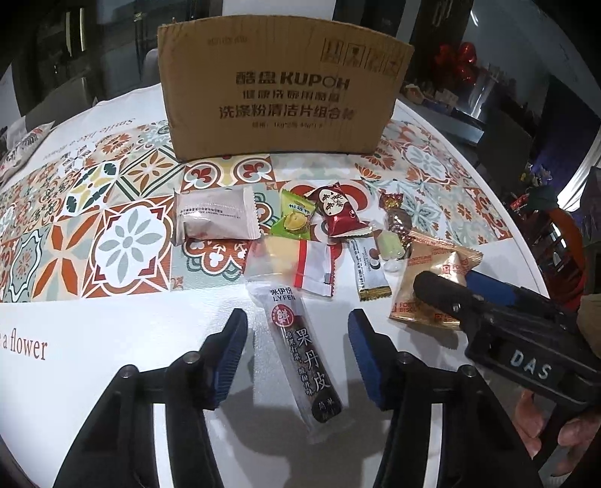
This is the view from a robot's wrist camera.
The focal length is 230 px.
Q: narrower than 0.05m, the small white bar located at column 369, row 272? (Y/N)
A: Y
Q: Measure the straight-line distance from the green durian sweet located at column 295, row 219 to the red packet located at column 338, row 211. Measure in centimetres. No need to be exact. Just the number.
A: 3
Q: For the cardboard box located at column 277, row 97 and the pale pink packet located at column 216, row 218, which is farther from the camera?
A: cardboard box
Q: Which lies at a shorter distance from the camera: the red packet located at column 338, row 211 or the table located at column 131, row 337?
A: table
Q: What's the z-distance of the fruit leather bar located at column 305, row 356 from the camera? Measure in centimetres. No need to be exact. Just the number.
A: 12
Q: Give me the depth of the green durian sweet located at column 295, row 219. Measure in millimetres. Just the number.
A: 168
